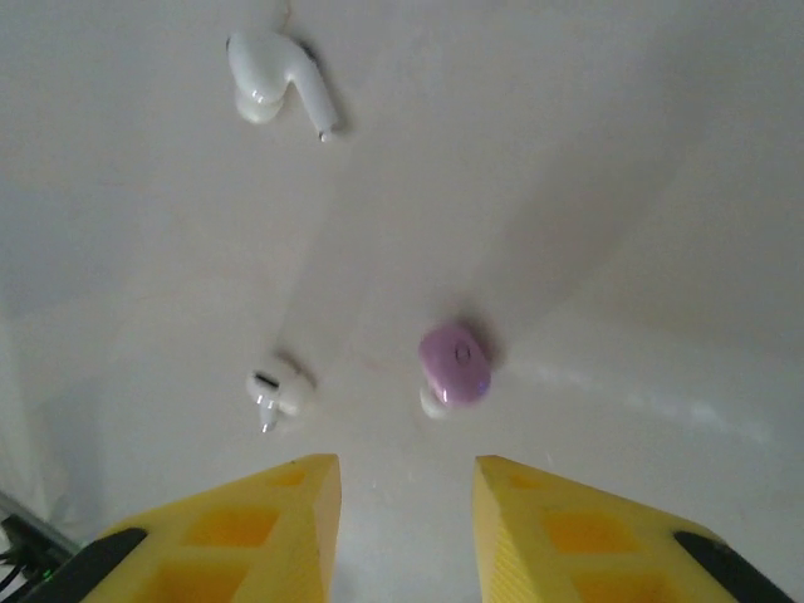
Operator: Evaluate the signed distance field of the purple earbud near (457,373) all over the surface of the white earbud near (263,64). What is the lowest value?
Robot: approximately 2.1 inches
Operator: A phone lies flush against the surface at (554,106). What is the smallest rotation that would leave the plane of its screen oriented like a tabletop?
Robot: approximately 0 degrees
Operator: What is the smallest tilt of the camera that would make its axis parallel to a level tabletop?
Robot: approximately 52 degrees
